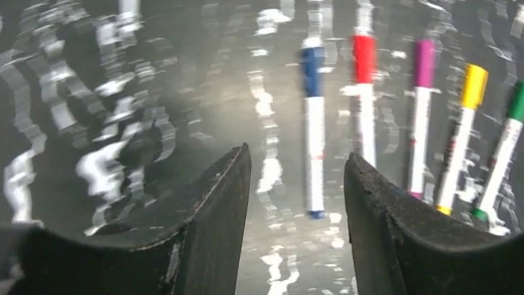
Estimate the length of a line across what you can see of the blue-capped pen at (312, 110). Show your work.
Real span ≈ 14.9 cm
Edges: (311, 37), (315, 218)
Span in pixels = √((315 - 311)² + (218 - 37)²) = 181 px
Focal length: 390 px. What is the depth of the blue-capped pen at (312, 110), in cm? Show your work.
Distance from the camera = focal length · real span / span in pixels = 390 · 14.9 / 181 = 32.1 cm
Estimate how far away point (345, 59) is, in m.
0.334
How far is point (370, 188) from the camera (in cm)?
10.3
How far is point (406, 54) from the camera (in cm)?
35.0
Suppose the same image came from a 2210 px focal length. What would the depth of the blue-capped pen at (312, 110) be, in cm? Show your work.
Distance from the camera = focal length · real span / span in pixels = 2210 · 14.9 / 181 = 181.9 cm
